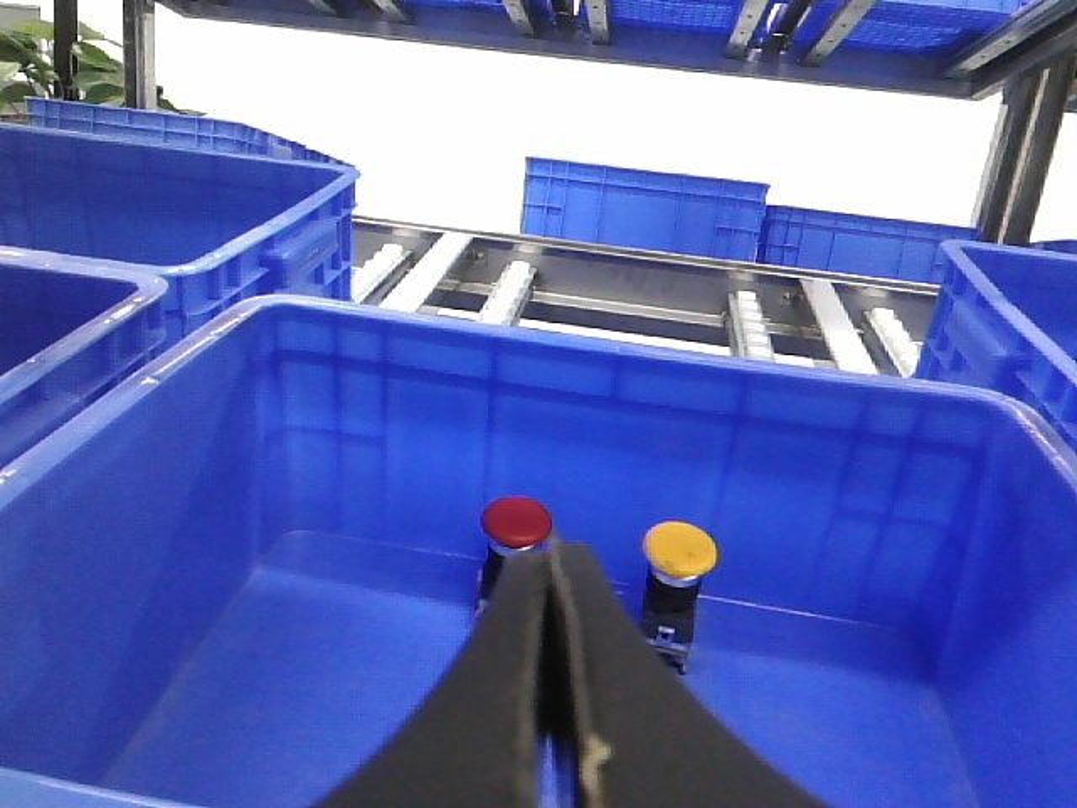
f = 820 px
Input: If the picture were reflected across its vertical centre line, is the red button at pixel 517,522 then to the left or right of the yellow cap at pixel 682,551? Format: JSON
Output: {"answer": "right"}
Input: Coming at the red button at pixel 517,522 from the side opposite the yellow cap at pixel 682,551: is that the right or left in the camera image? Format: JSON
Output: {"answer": "left"}
